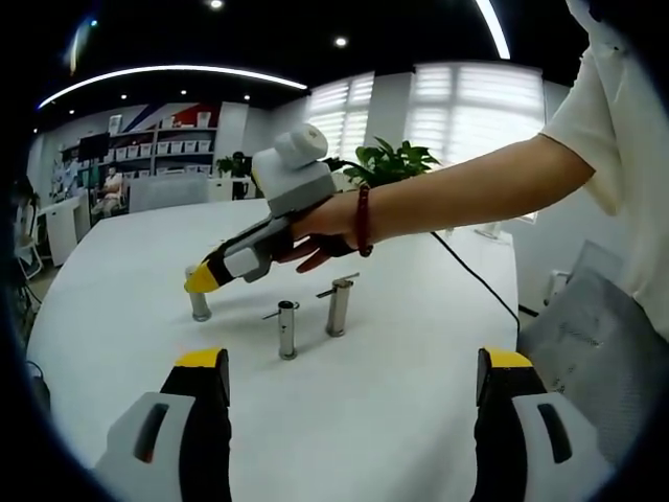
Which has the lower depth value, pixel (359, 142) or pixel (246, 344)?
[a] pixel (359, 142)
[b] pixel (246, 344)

[b] pixel (246, 344)

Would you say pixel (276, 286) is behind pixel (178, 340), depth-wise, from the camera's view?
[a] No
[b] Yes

[b] Yes

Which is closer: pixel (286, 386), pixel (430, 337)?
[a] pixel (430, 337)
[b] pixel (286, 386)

[b] pixel (286, 386)

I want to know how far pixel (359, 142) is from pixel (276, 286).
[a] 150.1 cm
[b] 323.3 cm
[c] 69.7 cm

[b] 323.3 cm

